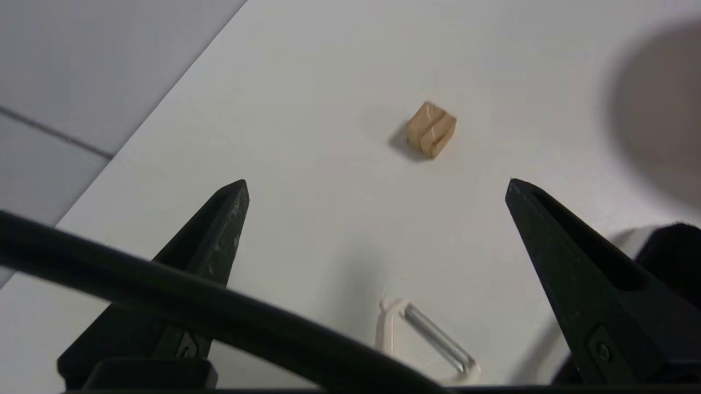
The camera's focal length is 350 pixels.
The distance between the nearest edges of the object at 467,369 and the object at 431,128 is 9.8 cm.
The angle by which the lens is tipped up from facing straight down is 17 deg.
